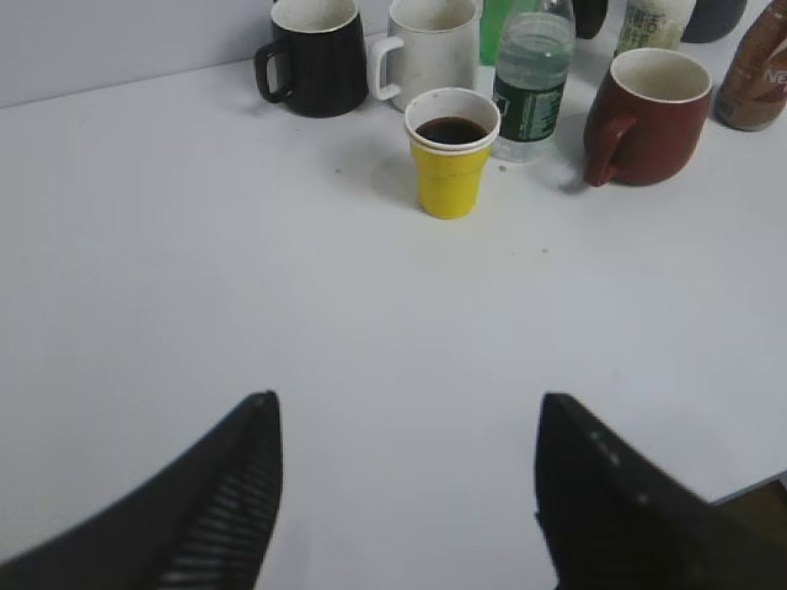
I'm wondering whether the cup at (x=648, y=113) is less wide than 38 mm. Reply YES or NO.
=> NO
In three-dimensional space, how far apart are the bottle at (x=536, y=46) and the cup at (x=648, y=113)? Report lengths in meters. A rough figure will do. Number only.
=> 0.10
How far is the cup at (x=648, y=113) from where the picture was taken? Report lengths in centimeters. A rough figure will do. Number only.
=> 46
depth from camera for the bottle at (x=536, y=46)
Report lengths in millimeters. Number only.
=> 469
